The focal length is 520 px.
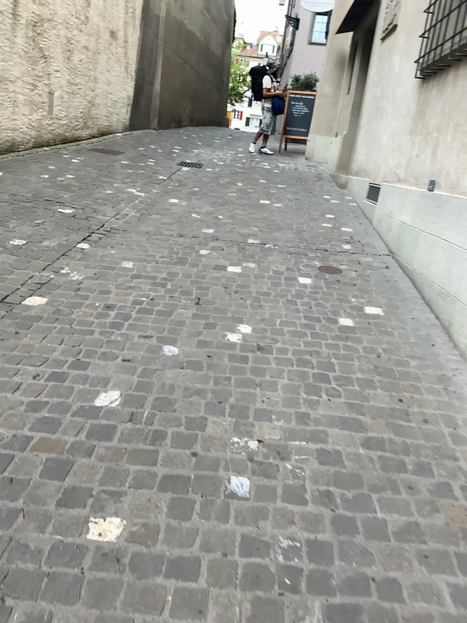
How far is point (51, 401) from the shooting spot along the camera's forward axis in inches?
81.2

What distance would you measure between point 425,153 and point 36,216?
3.09 metres

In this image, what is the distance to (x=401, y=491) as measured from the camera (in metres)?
1.77

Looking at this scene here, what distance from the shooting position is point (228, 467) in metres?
1.80

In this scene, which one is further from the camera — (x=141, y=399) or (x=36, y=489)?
(x=141, y=399)

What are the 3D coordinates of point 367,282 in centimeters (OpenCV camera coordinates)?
(95, -16, 365)

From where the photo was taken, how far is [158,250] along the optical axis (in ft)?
12.8

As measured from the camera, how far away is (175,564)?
1.41 m

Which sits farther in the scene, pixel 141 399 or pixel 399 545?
pixel 141 399

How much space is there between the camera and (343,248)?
14.4 ft

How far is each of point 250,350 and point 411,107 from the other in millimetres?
2760

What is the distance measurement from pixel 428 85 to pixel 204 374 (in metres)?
2.91

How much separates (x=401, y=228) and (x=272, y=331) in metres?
1.89

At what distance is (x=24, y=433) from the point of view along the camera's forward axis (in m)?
1.87

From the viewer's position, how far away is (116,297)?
3.07 m

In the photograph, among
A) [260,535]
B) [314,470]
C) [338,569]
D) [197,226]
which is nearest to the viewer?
[338,569]

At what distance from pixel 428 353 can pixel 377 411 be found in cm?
72

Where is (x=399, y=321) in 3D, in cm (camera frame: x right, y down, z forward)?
(98, 10, 308)

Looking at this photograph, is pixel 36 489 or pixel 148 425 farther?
pixel 148 425

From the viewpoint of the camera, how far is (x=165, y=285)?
3.30m

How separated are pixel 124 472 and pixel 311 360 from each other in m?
1.15

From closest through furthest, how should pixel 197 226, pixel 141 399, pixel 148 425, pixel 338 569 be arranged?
pixel 338 569 → pixel 148 425 → pixel 141 399 → pixel 197 226

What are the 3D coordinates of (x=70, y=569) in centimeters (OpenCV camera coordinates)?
(-43, 70, 137)
